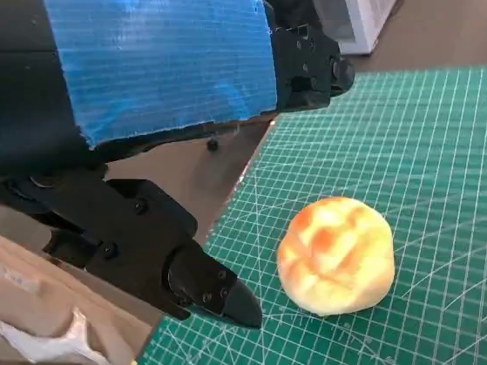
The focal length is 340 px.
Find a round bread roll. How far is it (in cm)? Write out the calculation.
Location: (336, 269)
Edge pixels: (328, 198), (342, 313)
Apparent size = √((342 - 328)² + (313 - 198)²) = 116 px
Actual size ≈ 7.2 cm
Distance = focal length × actual size / apparent size = 340 × 7.2 / 116 = 21.1 cm
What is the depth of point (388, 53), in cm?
149.7
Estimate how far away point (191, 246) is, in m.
0.10
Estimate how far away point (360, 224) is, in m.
0.21
